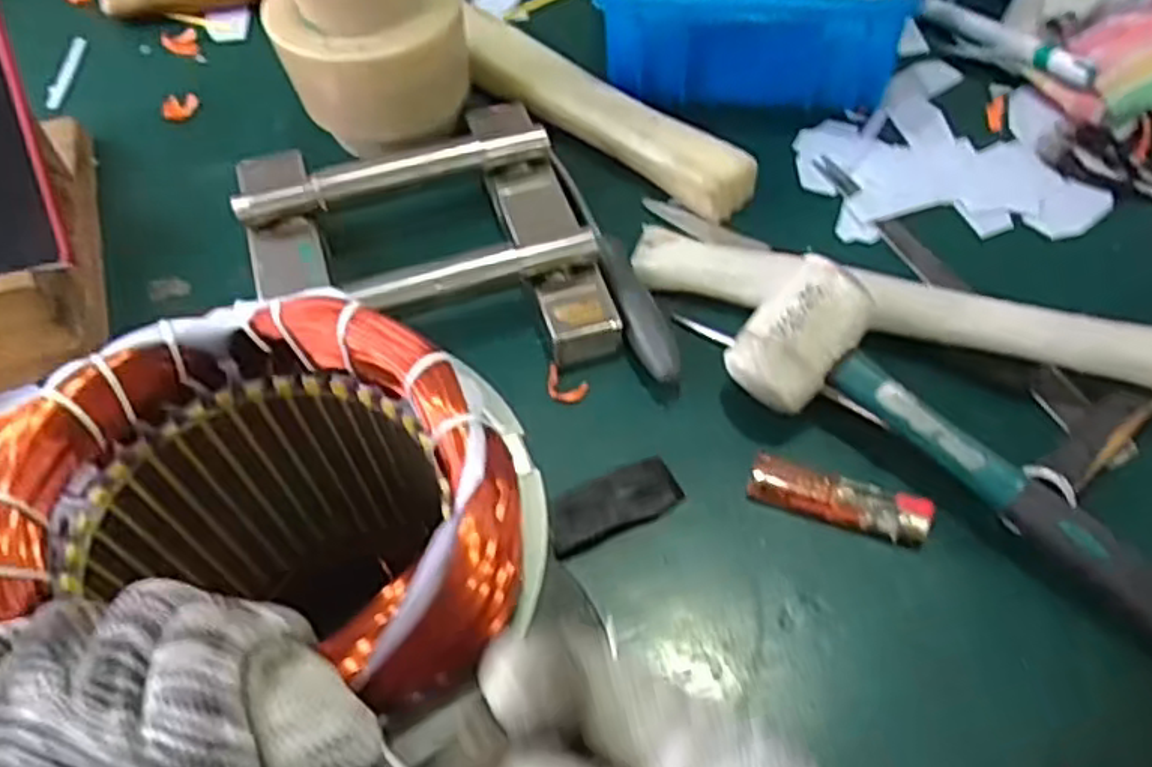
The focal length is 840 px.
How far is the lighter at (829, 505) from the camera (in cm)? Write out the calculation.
Endpoints: (749, 475), (932, 526)
Actual span: about 9.1 cm
Span in pixels = sqrt((932 - 749)^2 + (526 - 475)^2) = 190 px
Distance from the camera = focal length * actual span / span in pixels = 840 * 9.1 / 190 = 40.2 cm
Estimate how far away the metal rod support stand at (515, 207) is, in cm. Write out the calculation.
Endpoints: (245, 232), (595, 232)
Actual span: about 19.8 cm
Span in pixels = 595 - 245 = 350 px
Distance from the camera = focal length * actual span / span in pixels = 840 * 19.8 / 350 = 47.5 cm
